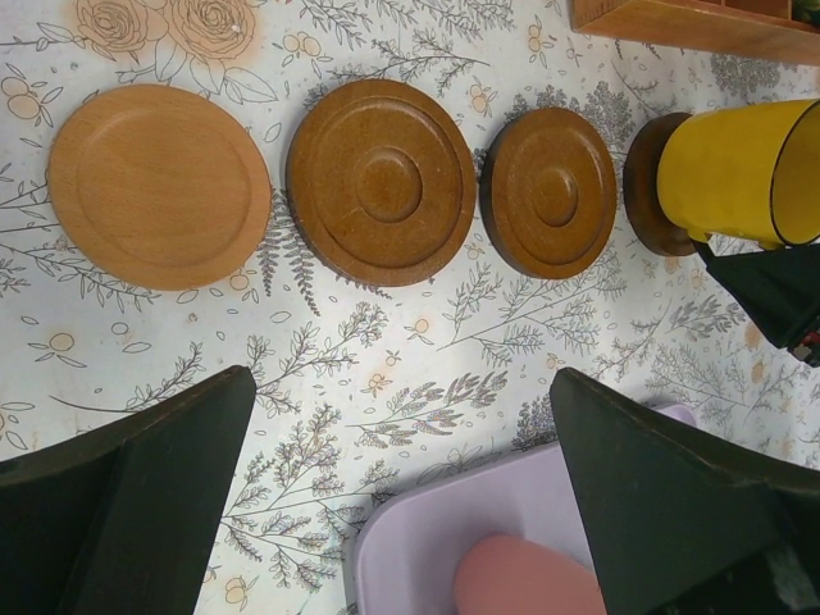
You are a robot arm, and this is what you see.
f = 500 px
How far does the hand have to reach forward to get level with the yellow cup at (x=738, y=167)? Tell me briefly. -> Something like 0.18m.
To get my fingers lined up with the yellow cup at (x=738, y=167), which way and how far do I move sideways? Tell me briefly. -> I'd say 0.20m to the right.
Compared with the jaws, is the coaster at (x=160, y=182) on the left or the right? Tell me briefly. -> Left, judging by the image.
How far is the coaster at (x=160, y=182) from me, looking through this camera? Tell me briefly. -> 0.22m, roughly.
